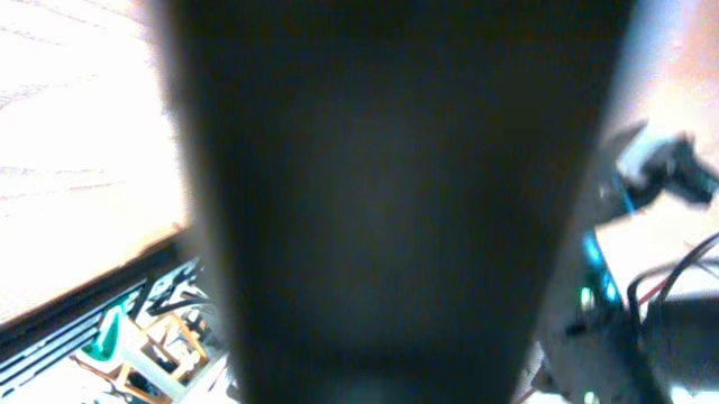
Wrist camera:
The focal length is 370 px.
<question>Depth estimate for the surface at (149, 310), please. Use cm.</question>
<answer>37.6cm</answer>
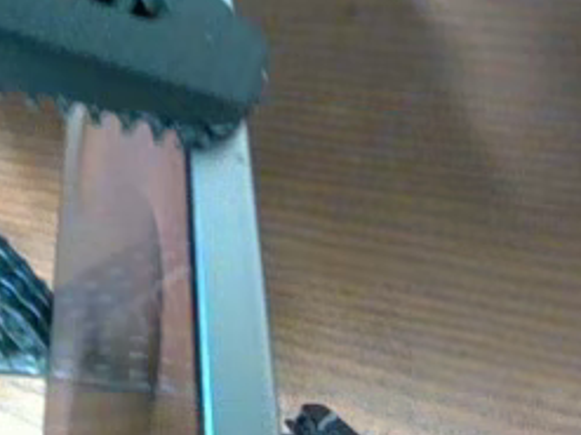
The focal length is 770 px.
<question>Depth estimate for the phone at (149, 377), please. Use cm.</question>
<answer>9.5cm</answer>
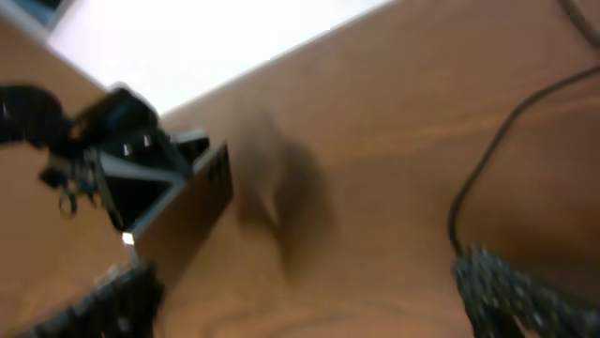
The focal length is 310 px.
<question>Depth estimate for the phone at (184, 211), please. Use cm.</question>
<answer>26.6cm</answer>
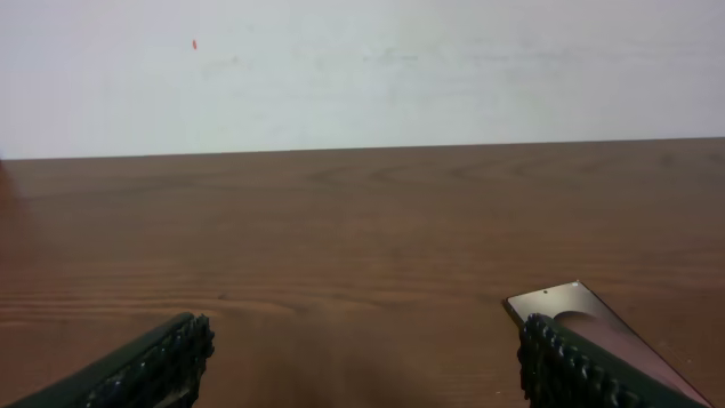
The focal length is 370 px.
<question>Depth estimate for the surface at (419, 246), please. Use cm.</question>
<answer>39.5cm</answer>
